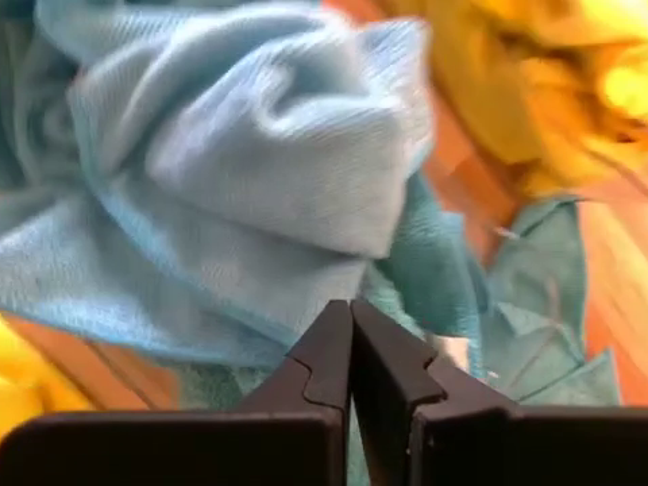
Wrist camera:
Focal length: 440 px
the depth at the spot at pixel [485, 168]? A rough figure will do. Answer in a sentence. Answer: Relative to the camera, the spot at pixel [485, 168] sits at a depth of 31cm.
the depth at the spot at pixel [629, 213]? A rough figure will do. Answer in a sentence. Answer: Relative to the camera, the spot at pixel [629, 213] sits at a depth of 33cm.
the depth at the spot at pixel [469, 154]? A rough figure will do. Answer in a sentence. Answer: Relative to the camera, the spot at pixel [469, 154] sits at a depth of 30cm.
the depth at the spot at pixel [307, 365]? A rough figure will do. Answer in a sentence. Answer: Relative to the camera, the spot at pixel [307, 365] sits at a depth of 7cm.
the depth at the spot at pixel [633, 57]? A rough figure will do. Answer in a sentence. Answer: Relative to the camera, the spot at pixel [633, 57] sits at a depth of 21cm.
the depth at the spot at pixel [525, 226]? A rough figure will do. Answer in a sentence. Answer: Relative to the camera, the spot at pixel [525, 226] sits at a depth of 30cm.
